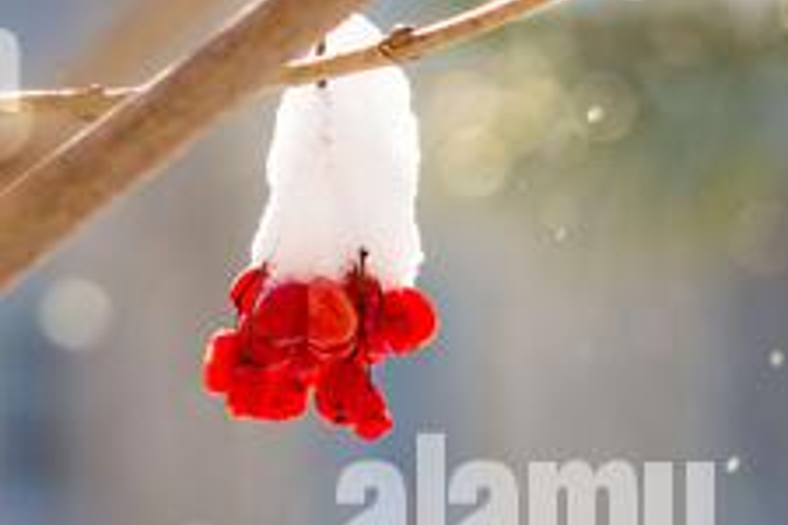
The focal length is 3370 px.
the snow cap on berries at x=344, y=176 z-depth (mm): 652
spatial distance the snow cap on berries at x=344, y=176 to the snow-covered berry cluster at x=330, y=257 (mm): 19
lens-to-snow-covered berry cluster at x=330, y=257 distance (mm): 643
